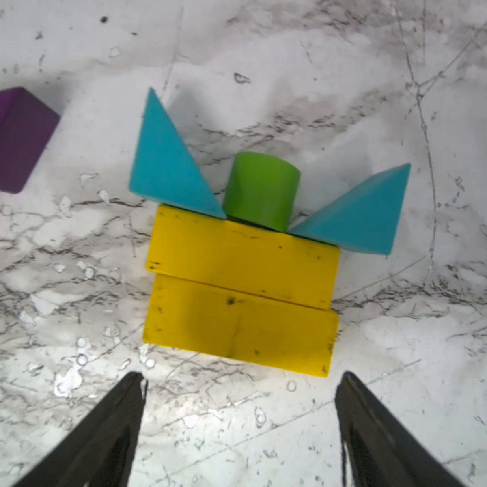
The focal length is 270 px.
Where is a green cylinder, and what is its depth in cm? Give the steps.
Pixel: (263, 190)
Edges: (228, 180), (294, 199)
Size in the image = √((294 − 228)² + (199 − 180)²) = 69 px
Actual size ≈ 3.4 cm
Depth = focal length × actual size ÷ size in the image = 270 × 3.4 ÷ 69 = 13.3 cm
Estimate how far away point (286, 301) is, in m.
0.13
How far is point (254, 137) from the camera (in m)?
0.14
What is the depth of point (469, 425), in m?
0.16
